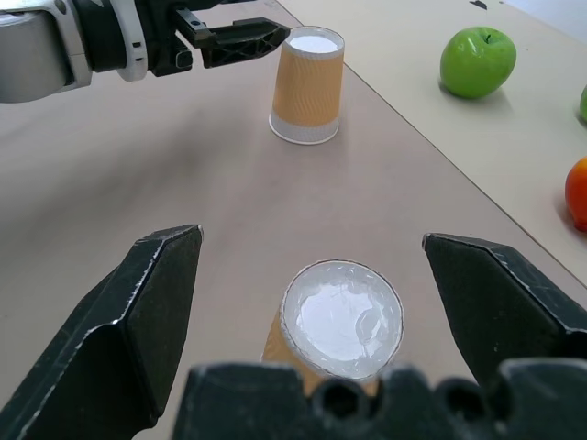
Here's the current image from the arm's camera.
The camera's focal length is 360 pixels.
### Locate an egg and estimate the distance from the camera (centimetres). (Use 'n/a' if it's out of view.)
n/a

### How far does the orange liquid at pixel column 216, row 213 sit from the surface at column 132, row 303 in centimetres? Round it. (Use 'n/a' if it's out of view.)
n/a

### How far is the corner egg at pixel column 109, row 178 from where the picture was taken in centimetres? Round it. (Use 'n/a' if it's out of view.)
n/a

### Give the pixel coordinates of any cup. (Use 'n/a' if it's out of view.)
column 342, row 317

